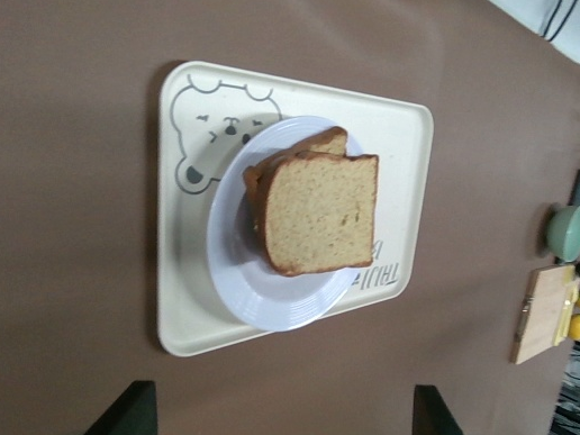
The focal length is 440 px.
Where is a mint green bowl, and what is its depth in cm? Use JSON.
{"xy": [565, 235], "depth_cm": 94.9}
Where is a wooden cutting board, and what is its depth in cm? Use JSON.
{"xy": [553, 286], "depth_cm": 106.9}
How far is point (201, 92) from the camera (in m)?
0.373
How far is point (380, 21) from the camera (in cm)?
49.1
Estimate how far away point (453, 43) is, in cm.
59.0
